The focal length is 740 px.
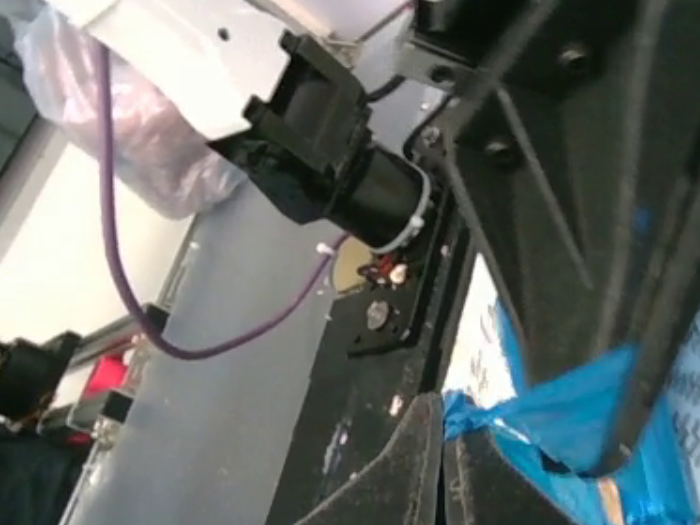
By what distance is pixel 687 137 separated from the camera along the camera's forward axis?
12.3 centimetres

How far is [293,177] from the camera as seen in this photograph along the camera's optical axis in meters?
0.44

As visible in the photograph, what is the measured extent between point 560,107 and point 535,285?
3.9 centimetres

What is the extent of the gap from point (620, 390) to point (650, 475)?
0.443 ft

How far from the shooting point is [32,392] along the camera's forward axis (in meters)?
1.04

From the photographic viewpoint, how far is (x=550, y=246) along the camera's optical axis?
155 mm

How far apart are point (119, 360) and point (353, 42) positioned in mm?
488

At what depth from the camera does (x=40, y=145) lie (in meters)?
2.19

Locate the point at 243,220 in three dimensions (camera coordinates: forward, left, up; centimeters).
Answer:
(83.4, 11.4, 4.5)

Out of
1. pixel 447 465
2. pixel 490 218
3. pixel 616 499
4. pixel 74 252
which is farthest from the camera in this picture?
pixel 74 252

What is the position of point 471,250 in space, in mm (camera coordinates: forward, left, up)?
(449, -75, 7)

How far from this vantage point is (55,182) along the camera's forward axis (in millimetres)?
2190

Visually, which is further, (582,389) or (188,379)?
(188,379)

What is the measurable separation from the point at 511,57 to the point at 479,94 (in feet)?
0.05

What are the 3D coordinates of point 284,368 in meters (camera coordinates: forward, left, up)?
(0.572, 0.049, -0.082)

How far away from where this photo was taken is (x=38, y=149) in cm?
219.0

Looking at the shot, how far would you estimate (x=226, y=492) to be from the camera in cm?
54.8

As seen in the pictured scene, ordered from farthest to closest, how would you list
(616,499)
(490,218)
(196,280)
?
(196,280), (616,499), (490,218)

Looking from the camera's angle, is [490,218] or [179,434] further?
[179,434]

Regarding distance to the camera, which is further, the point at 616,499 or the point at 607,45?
the point at 616,499

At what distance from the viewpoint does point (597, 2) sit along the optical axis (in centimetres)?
13.6

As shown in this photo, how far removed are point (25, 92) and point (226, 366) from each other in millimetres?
1794

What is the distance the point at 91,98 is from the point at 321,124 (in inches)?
17.75
